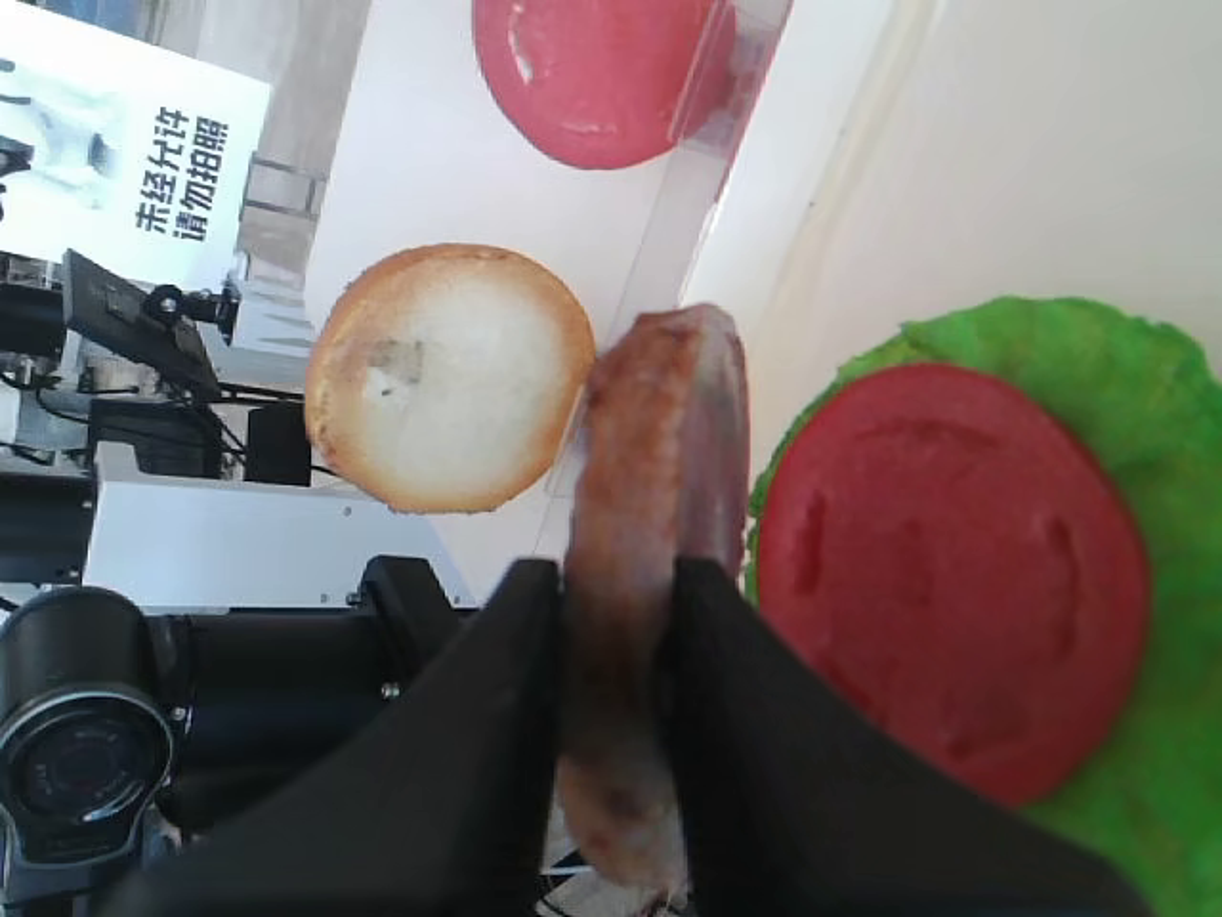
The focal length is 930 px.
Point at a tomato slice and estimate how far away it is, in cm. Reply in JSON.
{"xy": [951, 554], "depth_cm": 17.3}
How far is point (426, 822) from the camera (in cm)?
6.3
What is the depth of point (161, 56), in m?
2.46
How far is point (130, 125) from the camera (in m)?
2.51
